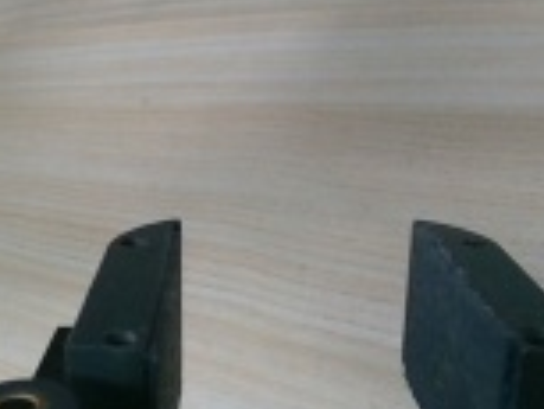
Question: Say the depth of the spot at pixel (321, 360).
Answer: Looks like 6 in.

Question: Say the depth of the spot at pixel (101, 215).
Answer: Looks like 8 in.

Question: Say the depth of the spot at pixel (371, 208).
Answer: Looks like 7 in.

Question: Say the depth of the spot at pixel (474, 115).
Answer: Looks like 6 in.

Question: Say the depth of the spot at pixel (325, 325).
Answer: Looks like 6 in.

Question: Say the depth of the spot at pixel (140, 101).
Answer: Looks like 9 in.

